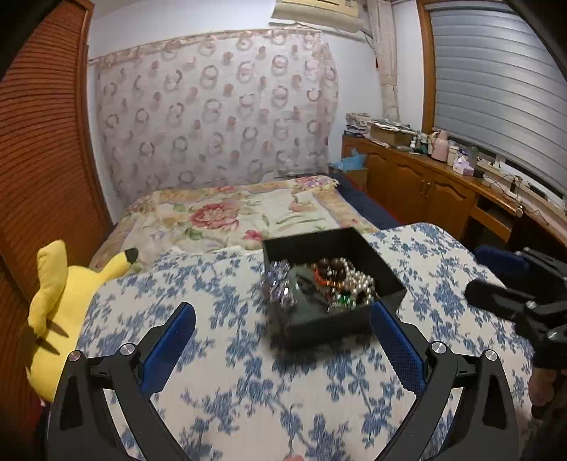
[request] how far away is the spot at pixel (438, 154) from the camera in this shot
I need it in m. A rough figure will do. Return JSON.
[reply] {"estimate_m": 1.23}
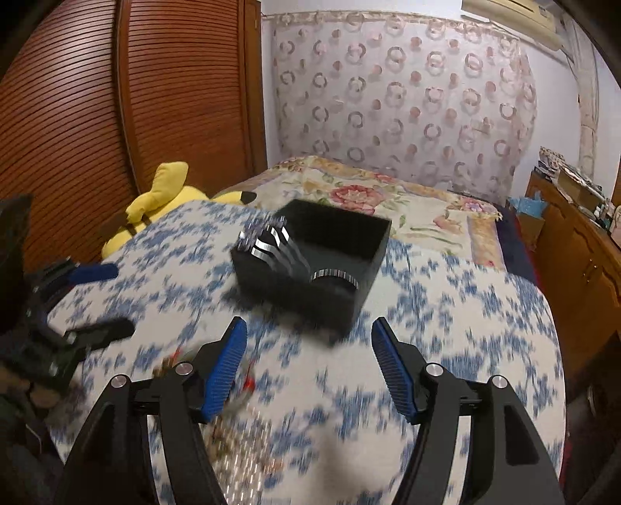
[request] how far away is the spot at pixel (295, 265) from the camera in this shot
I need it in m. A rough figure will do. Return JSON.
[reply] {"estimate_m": 0.25}
